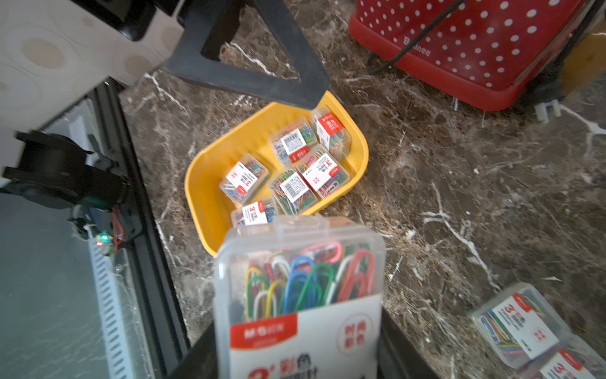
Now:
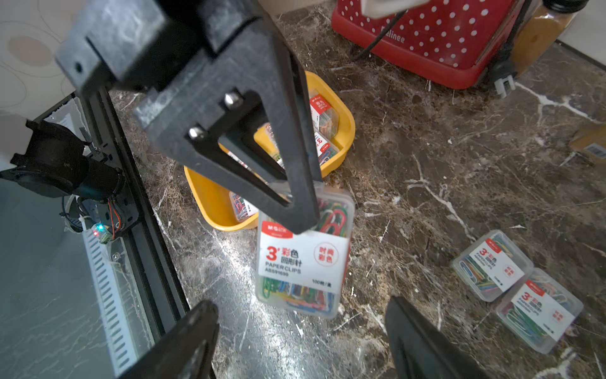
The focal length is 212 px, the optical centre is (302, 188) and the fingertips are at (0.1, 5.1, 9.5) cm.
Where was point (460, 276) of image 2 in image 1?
[479, 330]
